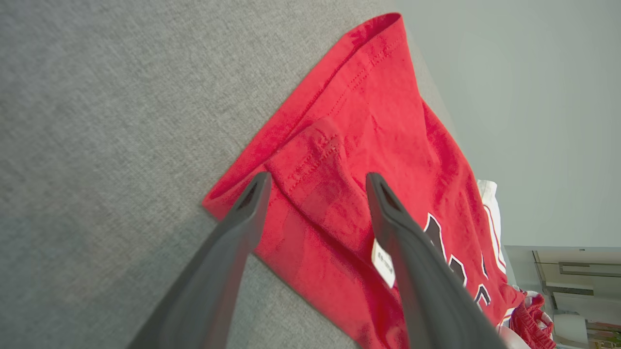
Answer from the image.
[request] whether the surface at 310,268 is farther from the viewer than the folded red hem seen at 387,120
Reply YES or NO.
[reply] NO
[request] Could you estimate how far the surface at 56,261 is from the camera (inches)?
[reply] About 2.9 inches.
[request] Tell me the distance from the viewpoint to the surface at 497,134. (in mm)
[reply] About 599 millimeters from the camera.
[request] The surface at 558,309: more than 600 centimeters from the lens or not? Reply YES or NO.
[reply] NO
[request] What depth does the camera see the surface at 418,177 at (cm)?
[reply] Somewhere near 20.1 centimeters.
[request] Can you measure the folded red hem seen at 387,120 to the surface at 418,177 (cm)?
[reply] 5.9 centimeters or so.
